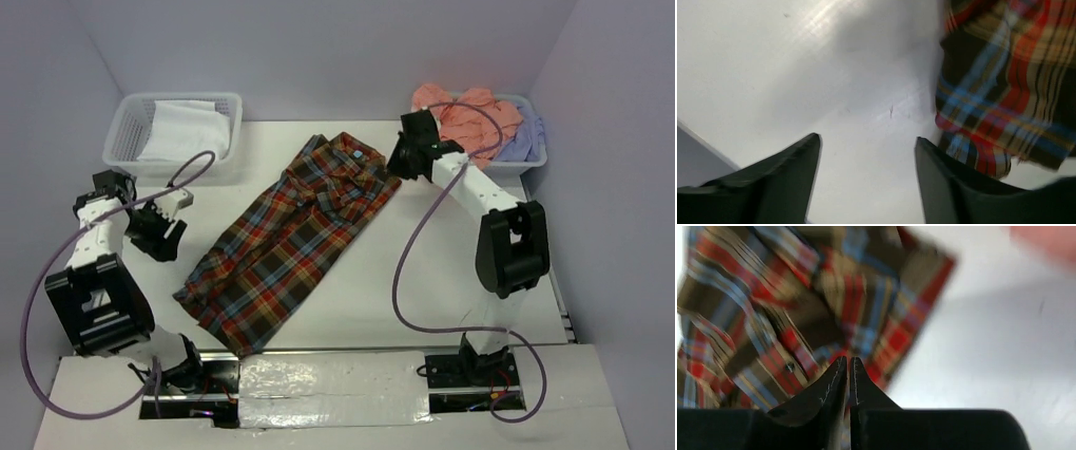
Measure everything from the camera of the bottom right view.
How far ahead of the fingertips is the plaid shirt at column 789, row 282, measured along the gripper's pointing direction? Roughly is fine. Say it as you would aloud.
Thirteen centimetres
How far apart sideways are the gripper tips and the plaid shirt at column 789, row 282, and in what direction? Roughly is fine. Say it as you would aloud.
Left: six centimetres
